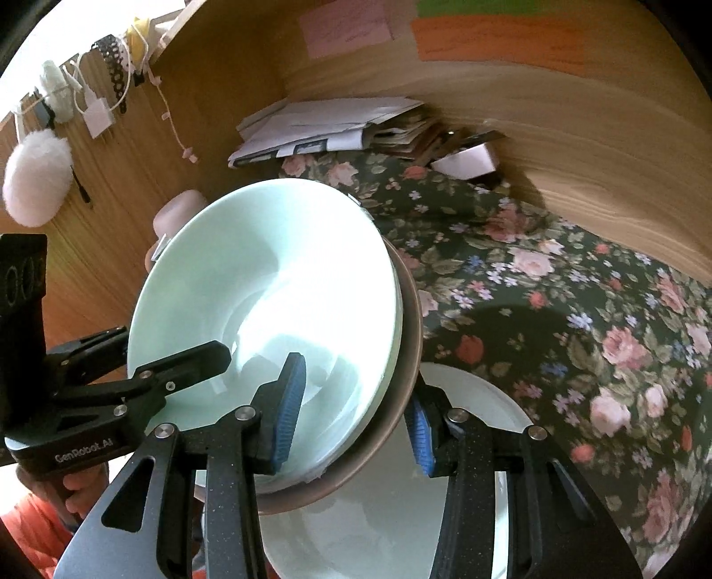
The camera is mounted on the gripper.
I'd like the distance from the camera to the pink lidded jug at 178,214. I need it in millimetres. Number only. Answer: 276
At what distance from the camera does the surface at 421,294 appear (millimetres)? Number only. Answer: 271
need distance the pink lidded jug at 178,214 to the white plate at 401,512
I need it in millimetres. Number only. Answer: 370
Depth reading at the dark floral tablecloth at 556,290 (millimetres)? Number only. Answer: 222
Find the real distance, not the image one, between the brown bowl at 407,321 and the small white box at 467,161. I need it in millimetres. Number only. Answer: 254
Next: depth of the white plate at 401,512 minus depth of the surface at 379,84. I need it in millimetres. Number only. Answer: -164
